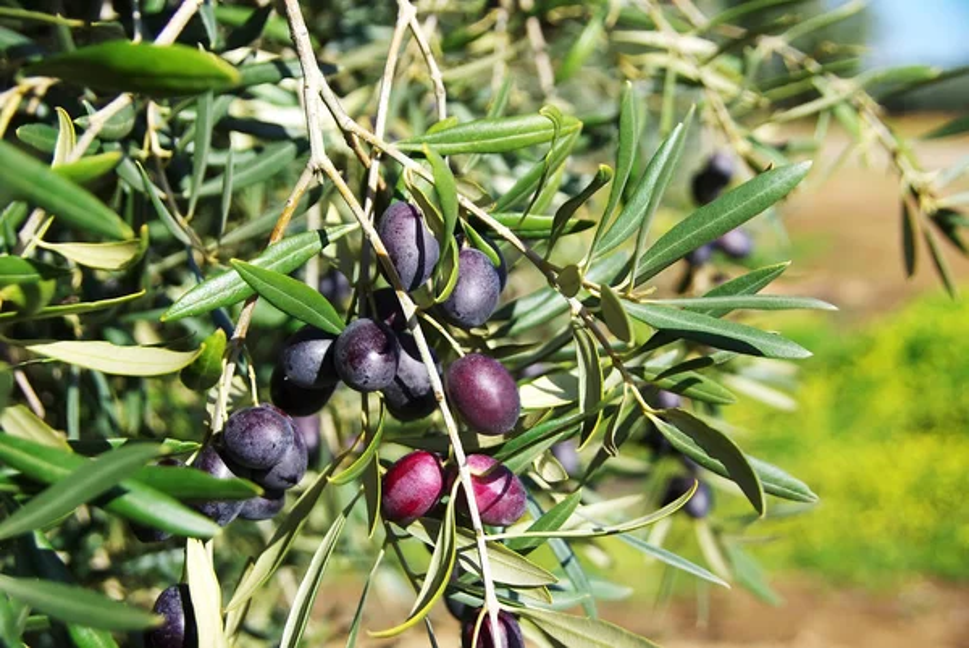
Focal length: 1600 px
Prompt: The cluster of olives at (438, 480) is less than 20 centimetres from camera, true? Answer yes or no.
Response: no

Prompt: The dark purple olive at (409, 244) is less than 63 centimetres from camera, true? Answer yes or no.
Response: yes

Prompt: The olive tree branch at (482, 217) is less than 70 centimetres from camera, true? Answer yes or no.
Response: yes

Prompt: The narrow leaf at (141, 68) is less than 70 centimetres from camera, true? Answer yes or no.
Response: yes

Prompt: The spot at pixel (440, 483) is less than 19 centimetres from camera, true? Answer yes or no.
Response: no

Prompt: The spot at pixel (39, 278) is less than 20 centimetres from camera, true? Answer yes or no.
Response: no

